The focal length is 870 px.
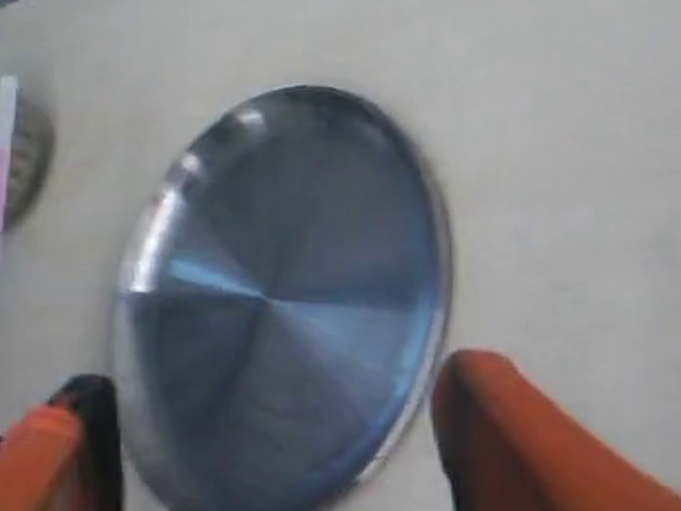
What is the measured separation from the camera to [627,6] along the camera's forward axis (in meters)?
0.426

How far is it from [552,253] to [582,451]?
1.085ft

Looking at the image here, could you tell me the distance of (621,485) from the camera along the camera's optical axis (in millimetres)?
86

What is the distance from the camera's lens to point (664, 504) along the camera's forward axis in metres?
0.083

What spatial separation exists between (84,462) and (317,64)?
47.6 cm

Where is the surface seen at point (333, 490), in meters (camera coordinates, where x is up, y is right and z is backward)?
(-0.116, -0.004, -0.441)

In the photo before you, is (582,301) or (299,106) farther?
(299,106)

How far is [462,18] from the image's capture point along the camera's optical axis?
1.599 feet

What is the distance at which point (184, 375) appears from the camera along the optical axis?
544 mm

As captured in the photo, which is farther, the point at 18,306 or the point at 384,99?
the point at 18,306

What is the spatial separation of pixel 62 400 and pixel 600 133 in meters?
0.355

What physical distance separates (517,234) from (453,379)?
321 mm

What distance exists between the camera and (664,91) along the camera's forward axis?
40.2cm

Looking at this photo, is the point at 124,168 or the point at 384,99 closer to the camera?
the point at 384,99

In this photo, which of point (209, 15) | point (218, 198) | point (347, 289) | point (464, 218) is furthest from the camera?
point (209, 15)

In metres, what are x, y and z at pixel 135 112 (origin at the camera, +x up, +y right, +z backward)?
(0.112, -0.161, -0.669)

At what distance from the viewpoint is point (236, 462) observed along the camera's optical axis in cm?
49.5

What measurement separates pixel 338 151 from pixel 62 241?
285 millimetres

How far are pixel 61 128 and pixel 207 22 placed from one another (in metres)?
0.182

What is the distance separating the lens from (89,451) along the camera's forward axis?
0.101 meters

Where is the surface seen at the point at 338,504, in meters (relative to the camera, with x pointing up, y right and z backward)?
(-0.125, -0.001, -0.451)

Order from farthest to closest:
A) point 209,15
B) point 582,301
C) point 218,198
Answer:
point 209,15 → point 218,198 → point 582,301

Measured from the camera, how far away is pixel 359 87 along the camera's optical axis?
523mm
